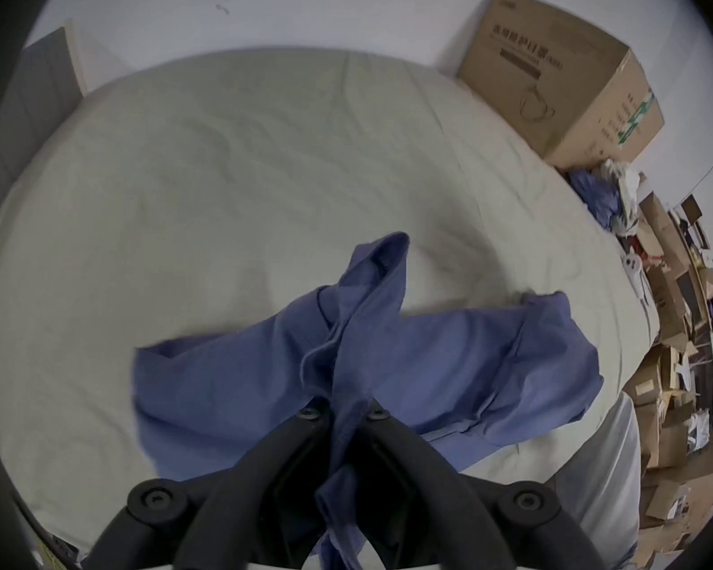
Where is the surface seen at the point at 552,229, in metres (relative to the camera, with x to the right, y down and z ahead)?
(0.370, -0.104, 0.378)

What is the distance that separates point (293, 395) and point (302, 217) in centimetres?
17.8

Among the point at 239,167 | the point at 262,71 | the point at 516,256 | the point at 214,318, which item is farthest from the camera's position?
the point at 262,71

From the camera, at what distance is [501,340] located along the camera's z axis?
0.684ft

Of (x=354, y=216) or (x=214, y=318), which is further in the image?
(x=354, y=216)

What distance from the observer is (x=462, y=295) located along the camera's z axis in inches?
10.15

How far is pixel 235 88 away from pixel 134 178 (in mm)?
296

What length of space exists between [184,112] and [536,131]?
0.90 metres

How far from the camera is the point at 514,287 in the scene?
0.28 m

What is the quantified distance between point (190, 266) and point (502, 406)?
309 millimetres

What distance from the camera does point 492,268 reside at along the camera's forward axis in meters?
0.29

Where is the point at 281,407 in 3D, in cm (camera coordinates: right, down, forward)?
(-4.8, 8.0, 14.8)

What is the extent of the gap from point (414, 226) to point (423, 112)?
0.36m

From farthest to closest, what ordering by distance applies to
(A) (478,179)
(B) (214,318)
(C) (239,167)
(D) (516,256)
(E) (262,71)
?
(E) (262,71) → (A) (478,179) → (D) (516,256) → (C) (239,167) → (B) (214,318)

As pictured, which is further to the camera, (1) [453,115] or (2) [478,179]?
(1) [453,115]

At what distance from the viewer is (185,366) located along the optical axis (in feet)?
0.49

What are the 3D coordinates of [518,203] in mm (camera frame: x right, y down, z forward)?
(288, -145, 376)

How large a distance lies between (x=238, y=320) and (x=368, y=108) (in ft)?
1.44

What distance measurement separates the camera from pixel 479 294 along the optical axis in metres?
0.26

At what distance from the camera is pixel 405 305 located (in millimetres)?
237

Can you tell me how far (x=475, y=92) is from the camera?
0.71m

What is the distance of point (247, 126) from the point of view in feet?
1.02

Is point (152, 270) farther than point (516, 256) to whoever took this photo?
No
